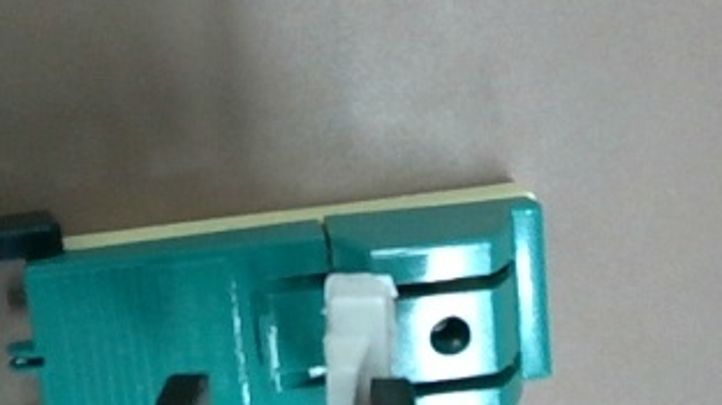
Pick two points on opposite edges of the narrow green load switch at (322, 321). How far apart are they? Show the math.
Real size ≈ 12.4 cm
Edge pixels: (11, 356), (545, 297)
Apparent size = √((545 − 11)² + (356 − 297)²) = 537 px
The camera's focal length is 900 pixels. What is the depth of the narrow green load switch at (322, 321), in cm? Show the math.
Distance = focal length × real size ÷ apparent size = 900 × 12.4 ÷ 537 = 20.8 cm
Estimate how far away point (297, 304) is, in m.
0.20
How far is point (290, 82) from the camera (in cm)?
22.9
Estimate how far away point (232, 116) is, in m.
0.23
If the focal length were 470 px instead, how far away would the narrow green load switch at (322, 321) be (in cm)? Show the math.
Distance = focal length × real size ÷ apparent size = 470 × 12.4 ÷ 537 = 10.9 cm
